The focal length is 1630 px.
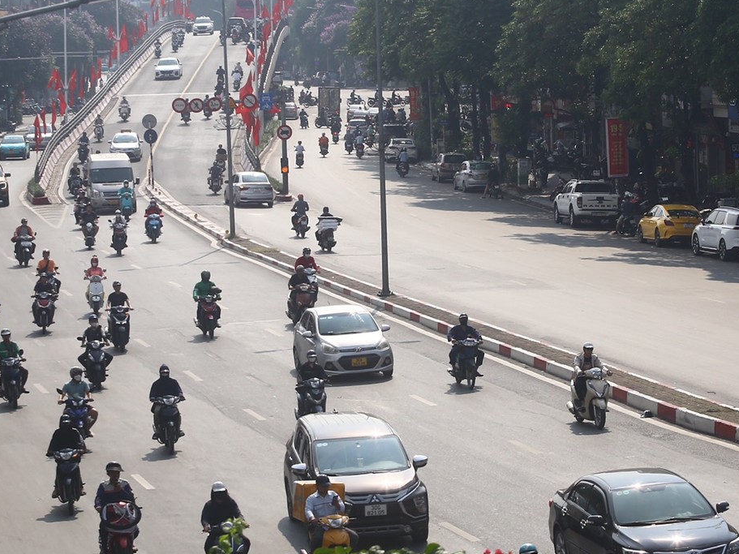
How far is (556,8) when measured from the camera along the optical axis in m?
63.4

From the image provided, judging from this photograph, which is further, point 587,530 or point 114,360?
point 114,360

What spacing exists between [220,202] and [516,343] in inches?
1568

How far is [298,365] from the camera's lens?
3370cm

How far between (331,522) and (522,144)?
5820cm

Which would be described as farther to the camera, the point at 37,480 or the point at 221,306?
the point at 221,306

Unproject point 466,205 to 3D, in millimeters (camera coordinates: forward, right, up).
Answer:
(70232, 4169, 3085)

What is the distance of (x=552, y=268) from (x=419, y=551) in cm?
2844

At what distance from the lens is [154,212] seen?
199 feet

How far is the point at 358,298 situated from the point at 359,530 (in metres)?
23.7

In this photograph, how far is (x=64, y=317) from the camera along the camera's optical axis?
43.3 metres

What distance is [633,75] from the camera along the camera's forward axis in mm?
55590

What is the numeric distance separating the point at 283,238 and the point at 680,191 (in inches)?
627

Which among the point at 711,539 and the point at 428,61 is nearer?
the point at 711,539

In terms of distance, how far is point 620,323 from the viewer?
37.6 m

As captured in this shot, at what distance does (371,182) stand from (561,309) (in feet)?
130

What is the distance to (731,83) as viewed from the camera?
165 ft

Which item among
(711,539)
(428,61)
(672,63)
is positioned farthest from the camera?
(428,61)

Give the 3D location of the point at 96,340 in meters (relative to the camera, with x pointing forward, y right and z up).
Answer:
(33.42, -5.58, -1.29)

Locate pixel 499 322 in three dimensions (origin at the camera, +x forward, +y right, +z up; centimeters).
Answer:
(3841, 306, -107)

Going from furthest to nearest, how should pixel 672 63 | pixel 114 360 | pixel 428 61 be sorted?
pixel 428 61 > pixel 672 63 > pixel 114 360

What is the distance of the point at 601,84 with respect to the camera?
215ft

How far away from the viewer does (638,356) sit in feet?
109
